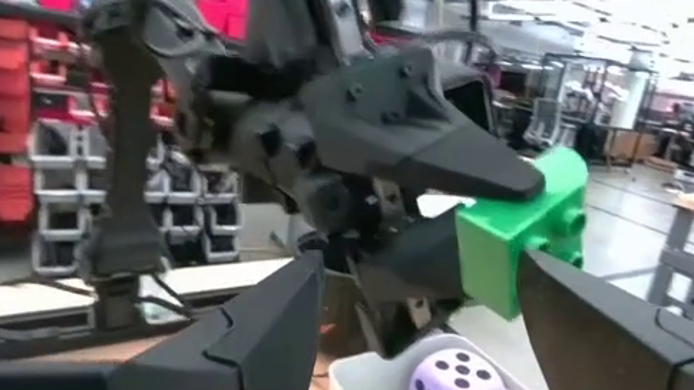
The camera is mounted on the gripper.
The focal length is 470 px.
### what's the gap in depth from the spot at pixel 597,350 to the spot at pixel 81,212
Use cm. Use a full sentence.
Seen from the camera, the spot at pixel 81,212 lies further off than the spot at pixel 597,350 by about 194.2 centimeters.

### I need the actual distance from the spot at pixel 248,189 to the spot at pixel 439,376, not the on-screen one. Use cm. Use a full sentence.
The straight-line distance between the spot at pixel 248,189 and the spot at pixel 439,376 is 32.3 centimeters.

### How far does the spot at pixel 253,138 sit from the spot at pixel 81,212 (cm)? Use a full sentence.
The estimated distance from the spot at pixel 253,138 to the spot at pixel 81,212 is 207.2 centimeters.

### Calculate the distance from the spot at pixel 615,58 to the spot at pixel 597,350. Use cm. Use a full sentence.
The spot at pixel 597,350 lies at a distance from the spot at pixel 615,58 of about 593.0 centimeters.

